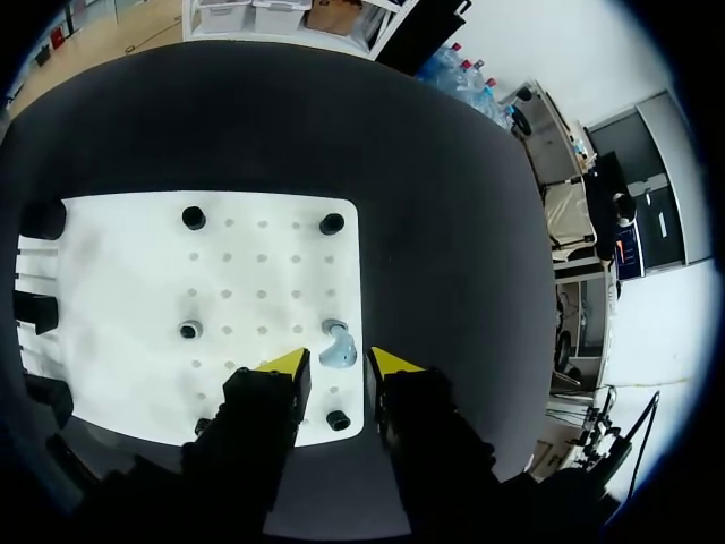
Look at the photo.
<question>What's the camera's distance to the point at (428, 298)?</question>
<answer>approx. 17.3 centimeters</answer>
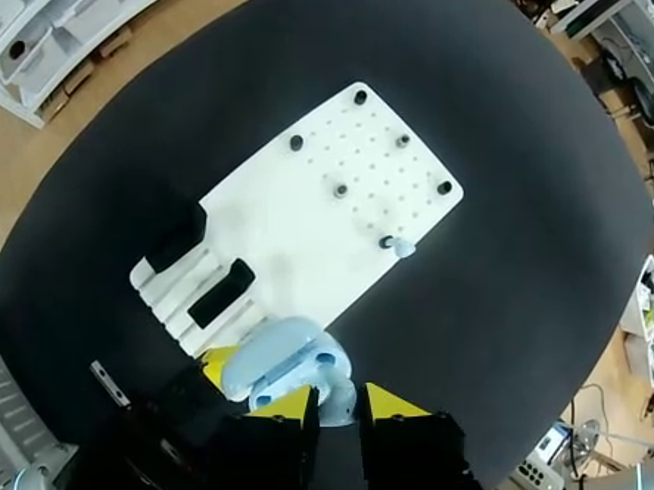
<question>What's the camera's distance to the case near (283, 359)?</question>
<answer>approx. 12.2 centimeters</answer>
